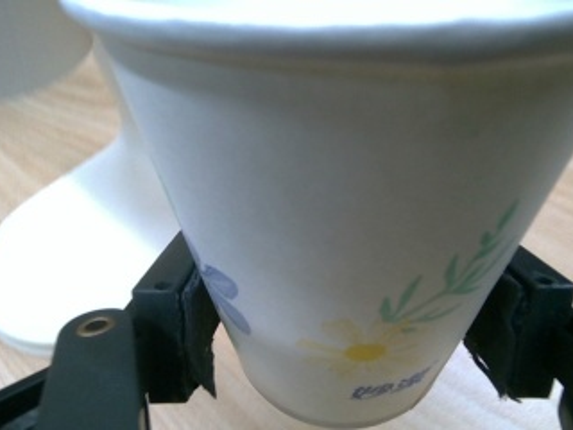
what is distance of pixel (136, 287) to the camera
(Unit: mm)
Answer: 71 mm
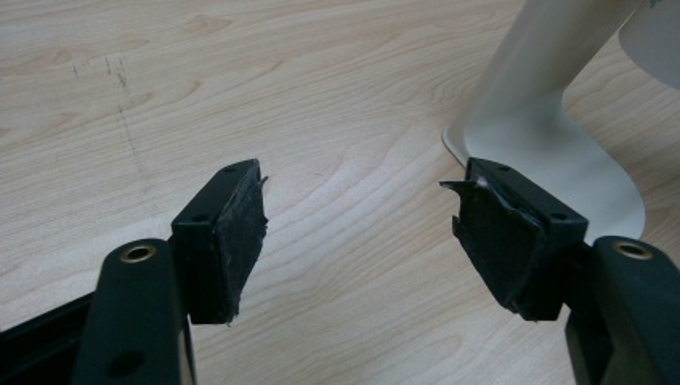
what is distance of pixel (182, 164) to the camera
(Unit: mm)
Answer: 214 mm
